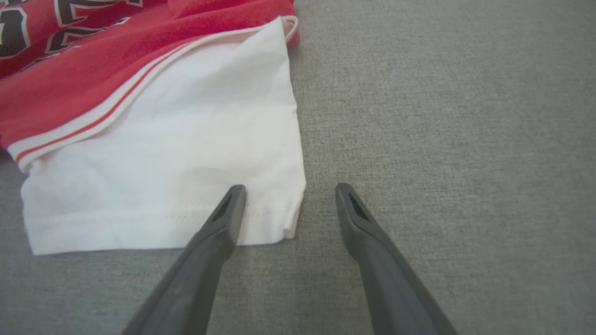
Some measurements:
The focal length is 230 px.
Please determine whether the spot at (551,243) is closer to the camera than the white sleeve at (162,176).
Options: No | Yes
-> Yes
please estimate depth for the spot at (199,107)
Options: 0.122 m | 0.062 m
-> 0.122 m
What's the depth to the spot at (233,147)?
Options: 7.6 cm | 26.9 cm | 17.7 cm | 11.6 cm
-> 11.6 cm
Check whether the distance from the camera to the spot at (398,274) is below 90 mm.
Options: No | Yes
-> Yes
